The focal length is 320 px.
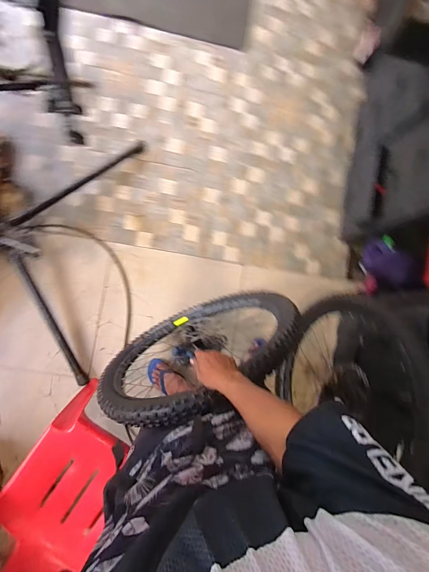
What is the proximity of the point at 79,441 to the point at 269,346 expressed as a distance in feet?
2.165

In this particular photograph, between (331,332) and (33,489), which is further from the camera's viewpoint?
(331,332)

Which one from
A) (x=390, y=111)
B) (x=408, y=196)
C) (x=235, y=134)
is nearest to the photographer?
(x=408, y=196)

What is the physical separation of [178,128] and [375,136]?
88.9 centimetres

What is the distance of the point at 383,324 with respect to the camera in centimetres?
99.6

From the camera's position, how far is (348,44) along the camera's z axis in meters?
1.563

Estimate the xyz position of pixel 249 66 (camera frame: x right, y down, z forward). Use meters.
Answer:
(0.172, -1.072, 1.554)

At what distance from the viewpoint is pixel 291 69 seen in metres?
1.562

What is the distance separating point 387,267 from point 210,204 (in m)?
0.798

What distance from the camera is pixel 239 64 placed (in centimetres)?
154.8

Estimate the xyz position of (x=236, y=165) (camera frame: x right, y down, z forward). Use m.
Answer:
(0.104, -0.564, 1.488)

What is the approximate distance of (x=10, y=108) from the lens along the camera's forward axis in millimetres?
1437

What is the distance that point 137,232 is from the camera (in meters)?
1.427

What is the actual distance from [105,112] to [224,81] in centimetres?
59.4

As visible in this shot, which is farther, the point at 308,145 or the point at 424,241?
the point at 308,145

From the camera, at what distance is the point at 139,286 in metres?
1.408

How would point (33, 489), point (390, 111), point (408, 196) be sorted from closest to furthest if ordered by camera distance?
1. point (33, 489)
2. point (408, 196)
3. point (390, 111)

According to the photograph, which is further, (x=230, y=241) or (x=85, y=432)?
(x=230, y=241)

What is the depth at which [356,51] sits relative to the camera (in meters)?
1.595

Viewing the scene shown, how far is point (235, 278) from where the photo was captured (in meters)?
1.455

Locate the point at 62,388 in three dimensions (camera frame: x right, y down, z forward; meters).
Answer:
(-0.622, 0.420, 1.299)

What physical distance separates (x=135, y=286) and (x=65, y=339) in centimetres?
35.8

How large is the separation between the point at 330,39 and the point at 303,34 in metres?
0.137
